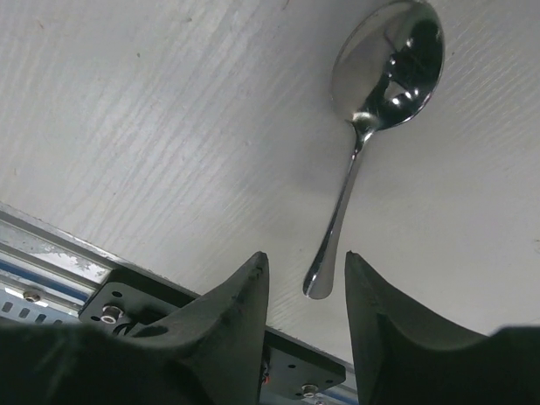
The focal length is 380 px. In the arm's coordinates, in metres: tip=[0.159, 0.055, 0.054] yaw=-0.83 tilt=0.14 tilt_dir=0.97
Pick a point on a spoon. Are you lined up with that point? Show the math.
Spoon: pixel (387, 67)
Where the gripper would land: (310, 193)
Gap right in the picture ≈ 0.025 m
Gap up in the picture ≈ 0.068 m
Picture right, in the arm's axes = (cos(yaw), sin(yaw)) = (cos(-0.83), sin(-0.83)) = (0.675, -0.738)
Picture up, in the arm's axes = (-sin(yaw), cos(yaw)) = (0.738, 0.675)
Move = gap right · picture right + gap up · picture up = 0.025 · (0.675, -0.738) + 0.068 · (0.738, 0.675) = (0.067, 0.027) m
Goal = tip + move = (0.159, 0.055) + (0.067, 0.027) = (0.226, 0.082) m
Length of the move = √(0.067² + 0.027²) = 0.072 m
Lined up (within 0.02 m)? 0.072 ≥ 0.02, so no
